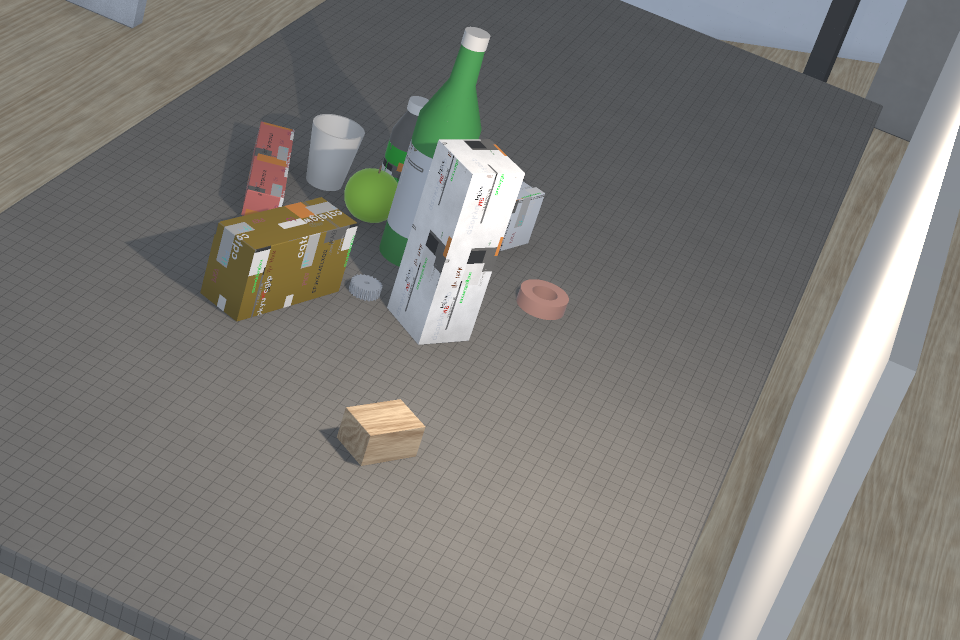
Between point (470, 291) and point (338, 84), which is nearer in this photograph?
point (470, 291)

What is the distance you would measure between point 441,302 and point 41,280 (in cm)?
43.6

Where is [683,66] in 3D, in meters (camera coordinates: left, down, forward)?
(-0.339, -0.423, 3.095)

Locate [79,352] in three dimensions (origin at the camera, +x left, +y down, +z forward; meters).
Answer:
(0.409, 0.033, 1.896)

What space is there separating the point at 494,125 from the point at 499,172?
2.205ft

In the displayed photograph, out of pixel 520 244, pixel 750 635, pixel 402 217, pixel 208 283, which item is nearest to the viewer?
pixel 750 635

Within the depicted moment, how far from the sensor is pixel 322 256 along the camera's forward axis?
6.837ft

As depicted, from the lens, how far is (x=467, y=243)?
2044 millimetres

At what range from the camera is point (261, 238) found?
2.009 m

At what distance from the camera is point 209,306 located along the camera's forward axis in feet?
6.696

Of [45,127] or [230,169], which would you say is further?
[45,127]

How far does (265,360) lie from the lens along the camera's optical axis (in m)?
1.982

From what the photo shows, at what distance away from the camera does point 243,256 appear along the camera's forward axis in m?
1.998

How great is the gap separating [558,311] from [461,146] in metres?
0.288

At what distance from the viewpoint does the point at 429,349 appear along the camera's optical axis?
209.7 centimetres

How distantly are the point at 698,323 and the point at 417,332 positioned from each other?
0.420 m

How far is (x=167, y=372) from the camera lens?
191.1 centimetres
